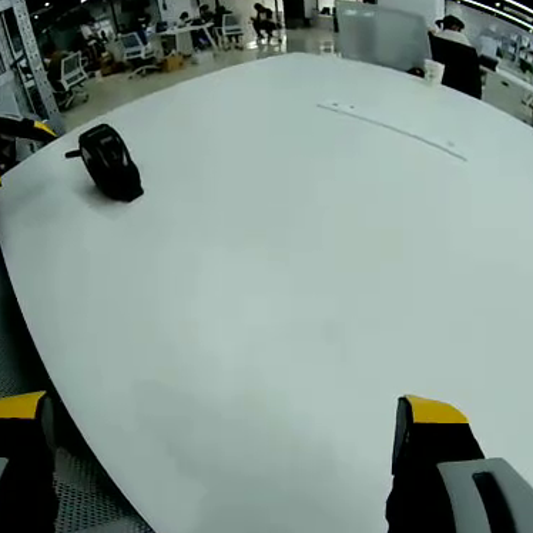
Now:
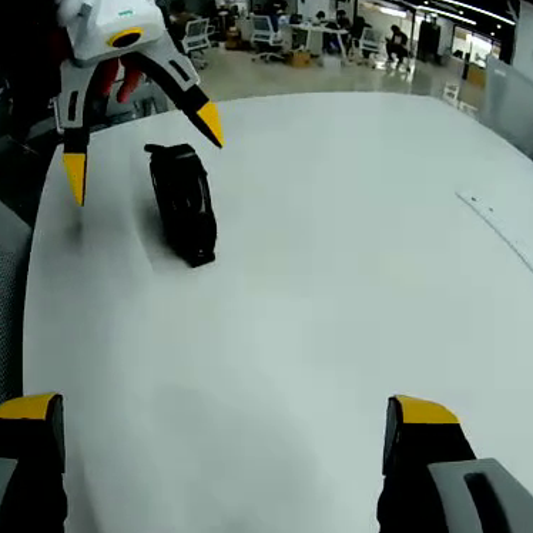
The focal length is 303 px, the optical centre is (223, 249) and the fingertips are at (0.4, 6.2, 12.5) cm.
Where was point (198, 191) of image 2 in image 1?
[119, 147]
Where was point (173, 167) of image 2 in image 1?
[97, 139]
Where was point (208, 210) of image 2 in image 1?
[129, 161]
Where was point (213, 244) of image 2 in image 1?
[139, 183]
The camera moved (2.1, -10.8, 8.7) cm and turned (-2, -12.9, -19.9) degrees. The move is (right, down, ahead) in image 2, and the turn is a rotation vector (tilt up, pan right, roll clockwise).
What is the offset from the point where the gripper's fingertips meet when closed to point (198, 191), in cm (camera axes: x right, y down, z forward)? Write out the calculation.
Match in image 1: (119, 147)
Lens distortion: too large to triangulate
Depth by eye ≈ 25.7 cm
Right of the camera = (x − centre x) × depth / focal length = (198 − 223) × 25.7 / 303 = -2.1 cm
Down from the camera = (y − centre y) × depth / focal length = (191 − 249) × 25.7 / 303 = -4.9 cm
Offset = (right, down, depth) − fingertips = (-2.1, -4.9, 25.7) − (0.4, 6.2, 12.5) = (-2.5, -11.1, 13.2) cm
Between the fingers? no
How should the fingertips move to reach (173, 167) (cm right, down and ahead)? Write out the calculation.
Match in image 1: (97, 139)
Lens distortion: too large to triangulate
Depth by eye ≈ 25.8 cm
Right of the camera ≈ -4.5 cm
Down from the camera ≈ -7.3 cm
Offset = (right, down, depth) − fingertips = (-4.5, -7.3, 25.8) − (0.4, 6.2, 12.5) = (-4.9, -13.5, 13.3) cm
Between the fingers? no
